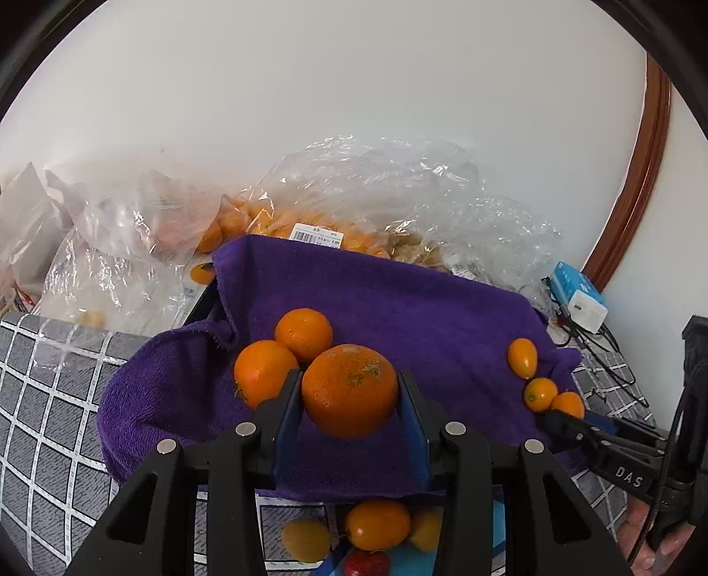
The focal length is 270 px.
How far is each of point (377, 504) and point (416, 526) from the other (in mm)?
28

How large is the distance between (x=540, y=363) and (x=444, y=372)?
0.118 m

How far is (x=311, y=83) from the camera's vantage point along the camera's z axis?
255 mm

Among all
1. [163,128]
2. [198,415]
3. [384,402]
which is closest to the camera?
[384,402]

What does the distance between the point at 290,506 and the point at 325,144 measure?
327mm

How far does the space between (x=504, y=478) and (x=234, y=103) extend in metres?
0.421

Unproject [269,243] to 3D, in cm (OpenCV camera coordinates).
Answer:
(-7.8, -6.0, 24.8)

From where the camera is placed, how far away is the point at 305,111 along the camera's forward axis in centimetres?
28.0

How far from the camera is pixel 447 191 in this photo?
1.093ft

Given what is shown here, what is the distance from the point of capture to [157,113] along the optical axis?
0.234 m

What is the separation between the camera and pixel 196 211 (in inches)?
9.51

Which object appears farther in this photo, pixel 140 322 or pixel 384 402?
pixel 140 322

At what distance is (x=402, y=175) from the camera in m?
0.319

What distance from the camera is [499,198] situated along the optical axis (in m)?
0.326

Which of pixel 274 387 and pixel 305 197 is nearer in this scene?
pixel 274 387

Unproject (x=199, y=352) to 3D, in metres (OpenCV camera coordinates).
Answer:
(-0.093, 0.028, 0.147)

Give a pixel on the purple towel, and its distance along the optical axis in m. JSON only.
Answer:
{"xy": [398, 301], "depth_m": 0.271}

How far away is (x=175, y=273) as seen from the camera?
0.621ft
